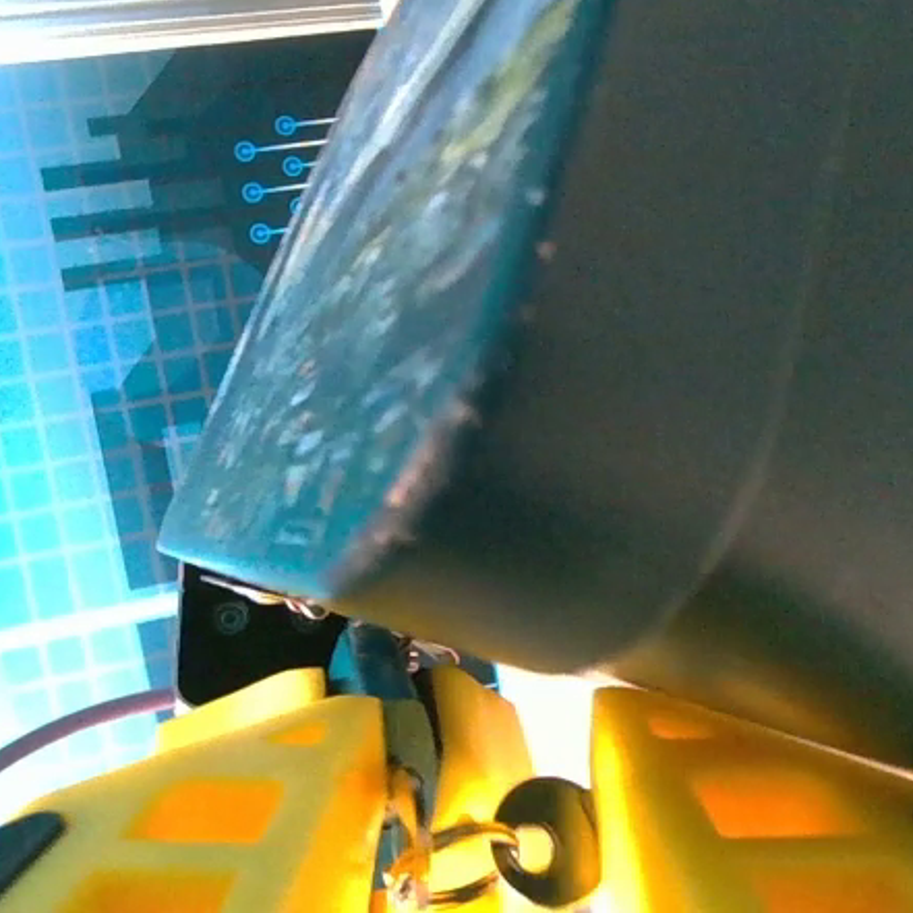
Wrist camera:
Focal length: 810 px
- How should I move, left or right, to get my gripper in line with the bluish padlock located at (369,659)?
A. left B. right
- A. left
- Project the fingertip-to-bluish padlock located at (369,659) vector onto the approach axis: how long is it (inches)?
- 0.6 inches.
